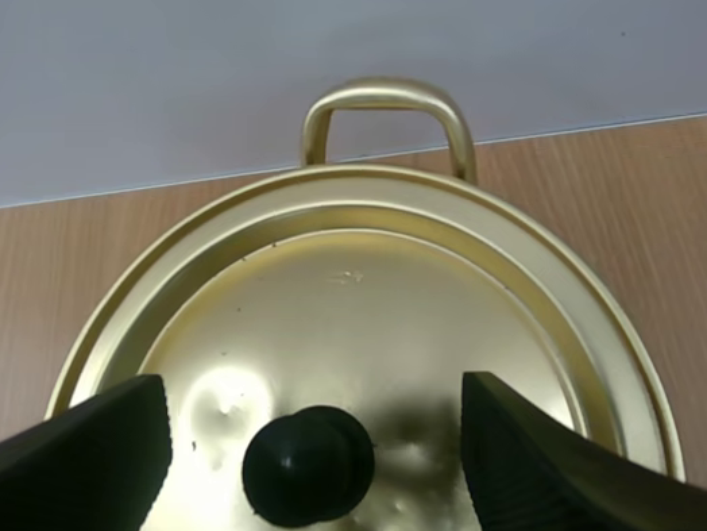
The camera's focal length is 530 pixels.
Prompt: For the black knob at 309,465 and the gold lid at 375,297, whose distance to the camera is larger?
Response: gold lid

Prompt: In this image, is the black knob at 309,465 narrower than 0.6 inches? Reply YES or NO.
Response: NO

